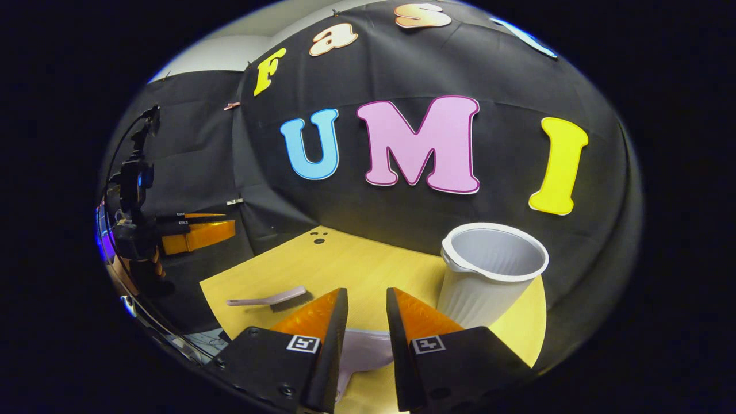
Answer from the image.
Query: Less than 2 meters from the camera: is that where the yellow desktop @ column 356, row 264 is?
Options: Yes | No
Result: Yes
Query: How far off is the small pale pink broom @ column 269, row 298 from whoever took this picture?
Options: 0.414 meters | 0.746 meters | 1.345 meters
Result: 0.414 meters
